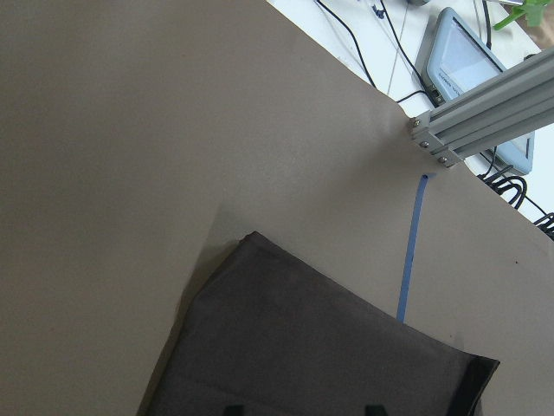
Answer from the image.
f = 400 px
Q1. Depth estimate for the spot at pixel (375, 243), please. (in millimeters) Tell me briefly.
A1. The depth of the spot at pixel (375, 243) is 384 mm.

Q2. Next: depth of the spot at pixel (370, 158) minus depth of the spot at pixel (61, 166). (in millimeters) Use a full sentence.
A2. The camera's distance to the spot at pixel (370, 158) is greater than its distance to the spot at pixel (61, 166) by 160 mm.

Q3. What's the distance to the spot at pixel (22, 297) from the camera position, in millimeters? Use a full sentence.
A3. The image puts the spot at pixel (22, 297) at a depth of 224 mm.

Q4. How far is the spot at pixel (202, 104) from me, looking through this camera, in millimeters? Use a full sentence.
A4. The image puts the spot at pixel (202, 104) at a depth of 321 mm.

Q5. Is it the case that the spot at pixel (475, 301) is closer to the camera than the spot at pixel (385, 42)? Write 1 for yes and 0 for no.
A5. 1

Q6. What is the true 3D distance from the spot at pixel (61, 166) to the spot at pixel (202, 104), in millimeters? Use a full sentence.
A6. The Euclidean distance from the spot at pixel (61, 166) to the spot at pixel (202, 104) measures 117 mm.

